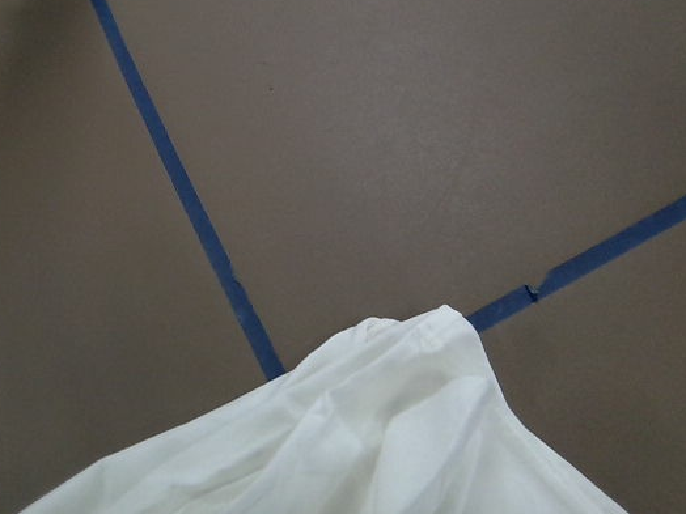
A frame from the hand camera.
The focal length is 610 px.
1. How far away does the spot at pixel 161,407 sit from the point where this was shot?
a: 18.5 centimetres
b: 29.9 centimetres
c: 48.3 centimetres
b
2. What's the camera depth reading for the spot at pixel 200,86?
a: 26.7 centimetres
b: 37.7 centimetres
b
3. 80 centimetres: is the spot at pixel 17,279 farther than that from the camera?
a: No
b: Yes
a
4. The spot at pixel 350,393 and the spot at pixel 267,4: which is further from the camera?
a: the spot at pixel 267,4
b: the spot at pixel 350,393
a
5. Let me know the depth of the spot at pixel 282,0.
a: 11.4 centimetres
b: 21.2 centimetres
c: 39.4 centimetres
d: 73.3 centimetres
c
